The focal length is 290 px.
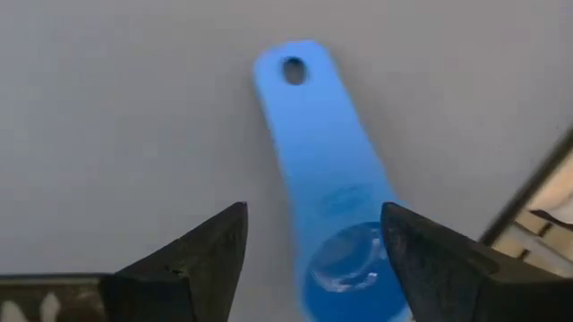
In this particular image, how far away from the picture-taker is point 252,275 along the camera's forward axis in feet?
0.507

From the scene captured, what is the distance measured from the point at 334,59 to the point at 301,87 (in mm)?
21

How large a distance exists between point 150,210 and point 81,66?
0.203ft

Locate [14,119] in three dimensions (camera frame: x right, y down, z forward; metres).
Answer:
(-0.096, -0.016, 0.101)

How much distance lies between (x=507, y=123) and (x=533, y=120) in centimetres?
1.9

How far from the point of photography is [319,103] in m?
0.115

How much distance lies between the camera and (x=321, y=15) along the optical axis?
11.5 centimetres

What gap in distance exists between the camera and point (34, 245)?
0.119 meters

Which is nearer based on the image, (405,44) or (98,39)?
(98,39)

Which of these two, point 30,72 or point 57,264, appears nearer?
point 30,72

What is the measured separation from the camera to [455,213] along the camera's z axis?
178mm

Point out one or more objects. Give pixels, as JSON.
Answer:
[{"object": "blue cup", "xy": [312, 170]}]

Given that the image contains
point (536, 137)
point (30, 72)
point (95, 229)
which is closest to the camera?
point (30, 72)

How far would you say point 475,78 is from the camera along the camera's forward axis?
145 mm

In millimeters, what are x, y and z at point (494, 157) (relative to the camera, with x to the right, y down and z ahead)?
(121, -3, 169)

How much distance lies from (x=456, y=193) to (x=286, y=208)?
10.5 cm

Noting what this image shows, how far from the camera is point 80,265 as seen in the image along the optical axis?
12.7cm

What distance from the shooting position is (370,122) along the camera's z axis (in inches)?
5.44
